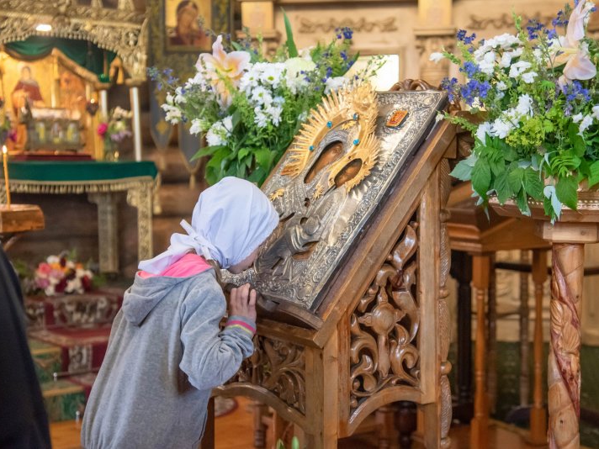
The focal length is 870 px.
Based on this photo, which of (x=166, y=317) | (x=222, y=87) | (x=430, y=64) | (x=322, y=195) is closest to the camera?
(x=166, y=317)

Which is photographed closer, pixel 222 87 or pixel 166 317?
pixel 166 317

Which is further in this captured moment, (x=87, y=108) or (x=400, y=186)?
(x=87, y=108)

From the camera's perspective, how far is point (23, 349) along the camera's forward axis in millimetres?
1131

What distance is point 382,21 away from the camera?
710 cm

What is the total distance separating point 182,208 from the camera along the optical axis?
799 cm

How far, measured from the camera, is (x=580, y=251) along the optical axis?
2.28m

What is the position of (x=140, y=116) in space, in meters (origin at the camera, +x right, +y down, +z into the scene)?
(-1.41, -0.96, 7.78)

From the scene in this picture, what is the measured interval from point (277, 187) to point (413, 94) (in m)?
0.52

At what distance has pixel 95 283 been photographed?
20.7 feet

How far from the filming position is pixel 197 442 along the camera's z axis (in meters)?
2.25

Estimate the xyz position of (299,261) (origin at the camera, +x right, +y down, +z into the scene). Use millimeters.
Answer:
(1, 104, 2422)

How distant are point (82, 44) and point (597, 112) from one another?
19.1 feet

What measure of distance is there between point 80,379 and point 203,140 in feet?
11.0

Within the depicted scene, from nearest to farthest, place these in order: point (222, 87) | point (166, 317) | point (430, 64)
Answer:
1. point (166, 317)
2. point (222, 87)
3. point (430, 64)

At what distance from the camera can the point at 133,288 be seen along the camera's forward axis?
2165 millimetres

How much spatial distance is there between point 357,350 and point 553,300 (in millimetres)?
546

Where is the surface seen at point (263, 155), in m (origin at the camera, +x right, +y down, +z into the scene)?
(-0.12, -0.24, 3.03)

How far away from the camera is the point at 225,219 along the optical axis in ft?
7.19

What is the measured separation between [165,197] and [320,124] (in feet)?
17.4

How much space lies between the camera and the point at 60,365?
4947 mm

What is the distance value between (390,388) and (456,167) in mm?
635

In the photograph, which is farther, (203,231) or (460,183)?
(460,183)
